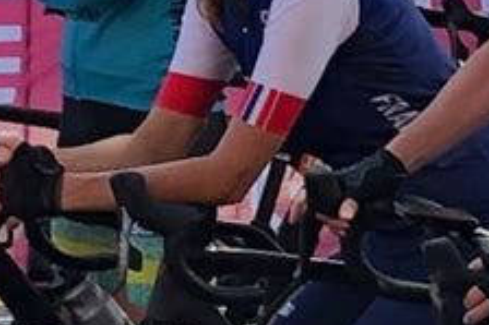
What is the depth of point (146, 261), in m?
5.605
